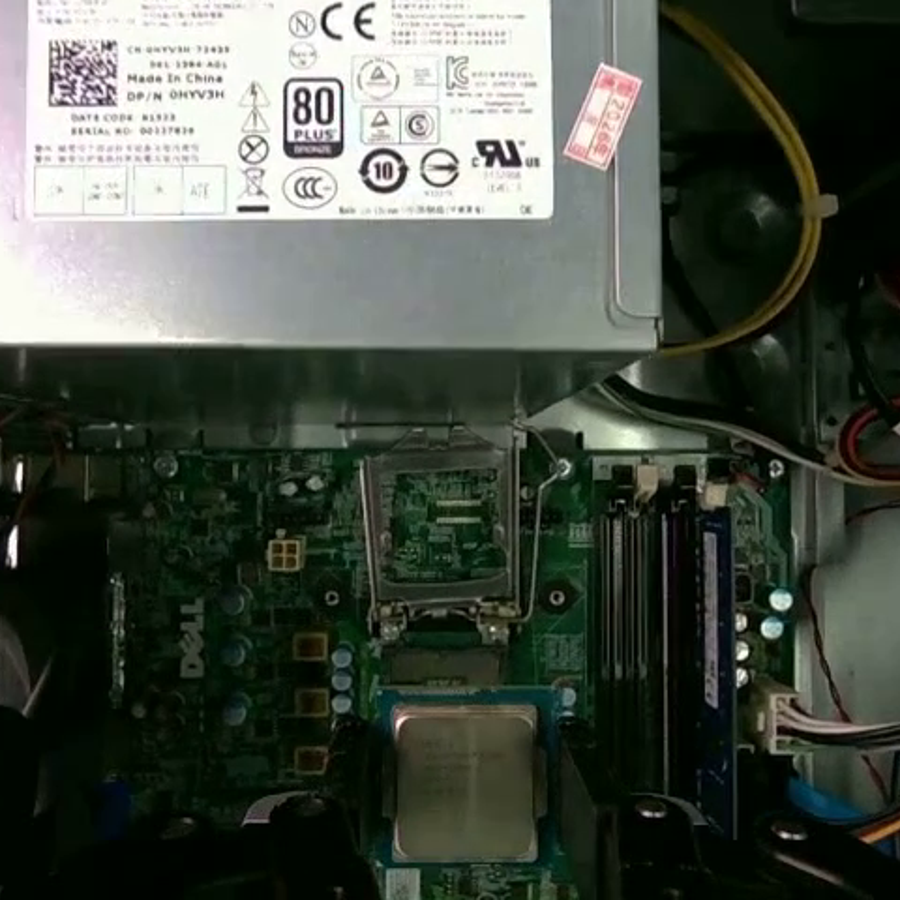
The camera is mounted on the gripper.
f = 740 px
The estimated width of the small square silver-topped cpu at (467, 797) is 3cm.
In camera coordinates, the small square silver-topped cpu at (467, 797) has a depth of 15cm.
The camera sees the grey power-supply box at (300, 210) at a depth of 11cm.
